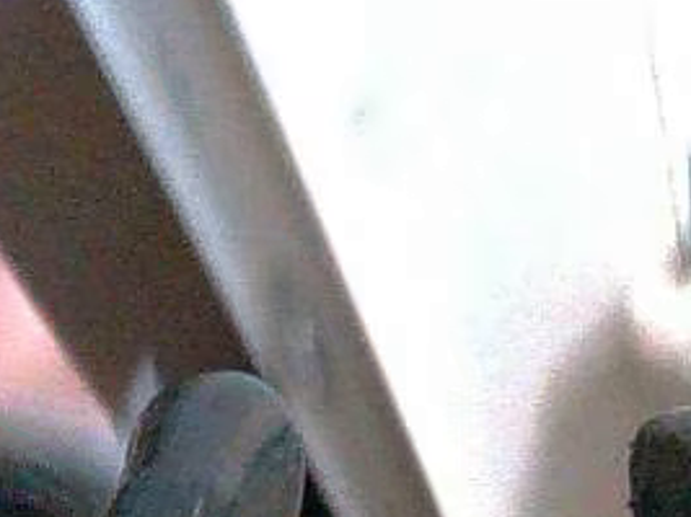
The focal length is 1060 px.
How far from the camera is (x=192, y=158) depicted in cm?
35.6

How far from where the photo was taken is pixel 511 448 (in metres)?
0.454

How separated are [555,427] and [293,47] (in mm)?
209

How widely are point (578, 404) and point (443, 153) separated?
14.0cm

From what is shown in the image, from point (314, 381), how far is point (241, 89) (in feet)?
0.414

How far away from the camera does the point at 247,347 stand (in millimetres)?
432

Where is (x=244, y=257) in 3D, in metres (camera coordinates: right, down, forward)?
(-0.036, 0.000, 0.381)

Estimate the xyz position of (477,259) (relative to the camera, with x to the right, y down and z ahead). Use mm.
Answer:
(51, 1, 406)

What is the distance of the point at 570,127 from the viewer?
15.42 inches

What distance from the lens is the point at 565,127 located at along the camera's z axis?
15.40 inches

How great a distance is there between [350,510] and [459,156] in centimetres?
17.4

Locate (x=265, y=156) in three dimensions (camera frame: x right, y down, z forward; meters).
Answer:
(-0.027, -0.034, 0.361)

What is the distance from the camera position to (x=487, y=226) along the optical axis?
0.401 meters

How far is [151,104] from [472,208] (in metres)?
0.125

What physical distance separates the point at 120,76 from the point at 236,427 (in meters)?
0.266

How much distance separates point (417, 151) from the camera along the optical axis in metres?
0.378

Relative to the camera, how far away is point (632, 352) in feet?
1.460

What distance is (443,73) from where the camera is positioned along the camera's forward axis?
0.368 metres
